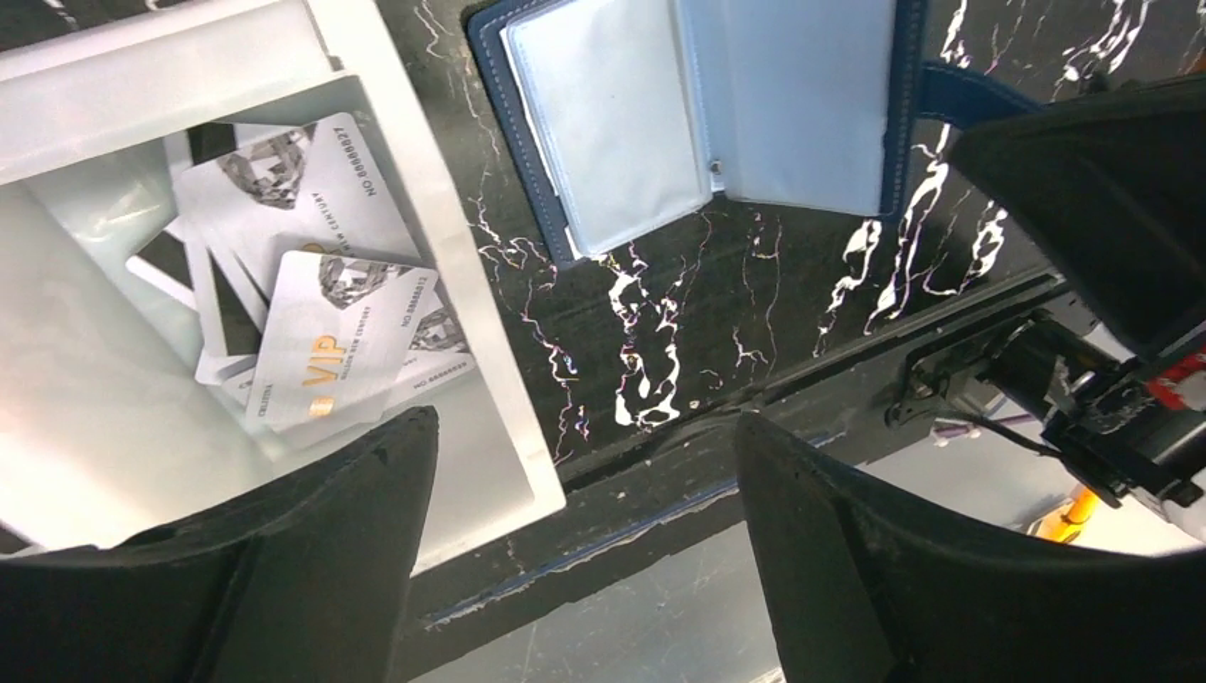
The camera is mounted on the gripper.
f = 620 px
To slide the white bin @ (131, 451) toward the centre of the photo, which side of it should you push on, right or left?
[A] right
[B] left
B
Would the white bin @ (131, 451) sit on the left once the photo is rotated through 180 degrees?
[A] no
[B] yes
A
